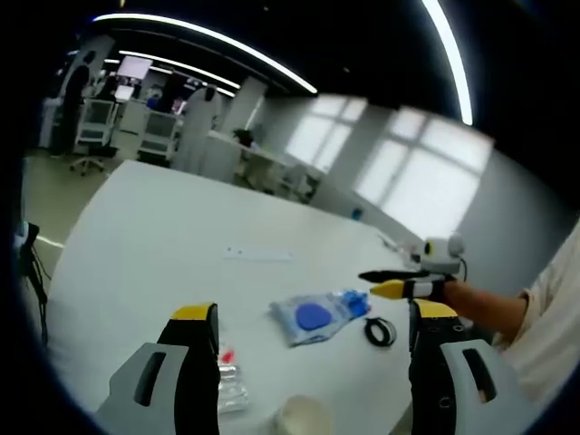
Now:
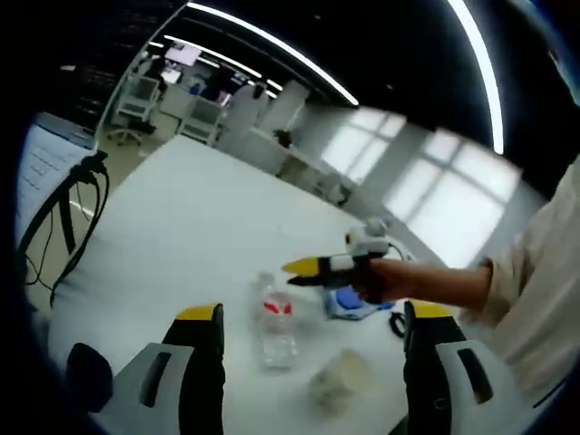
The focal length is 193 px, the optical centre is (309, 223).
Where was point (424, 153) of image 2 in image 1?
[390, 133]
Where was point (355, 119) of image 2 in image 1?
[316, 107]
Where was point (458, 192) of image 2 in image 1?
[429, 168]
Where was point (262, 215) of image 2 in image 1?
[211, 237]
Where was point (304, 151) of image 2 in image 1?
[267, 148]
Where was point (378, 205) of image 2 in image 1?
[348, 191]
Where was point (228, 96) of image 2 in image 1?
[183, 103]
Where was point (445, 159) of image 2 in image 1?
[412, 136]
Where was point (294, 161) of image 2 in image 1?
[258, 159]
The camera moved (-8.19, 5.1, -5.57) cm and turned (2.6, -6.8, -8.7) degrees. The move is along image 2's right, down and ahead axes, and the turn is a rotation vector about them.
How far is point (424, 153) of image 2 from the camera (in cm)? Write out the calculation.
Same point in image 1: (390, 133)
Lens distortion: too large to triangulate
Depth ≈ 260.8 cm
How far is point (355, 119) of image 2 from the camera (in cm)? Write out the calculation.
Same point in image 1: (316, 107)
Lens distortion: too large to triangulate
Depth ≈ 404.8 cm
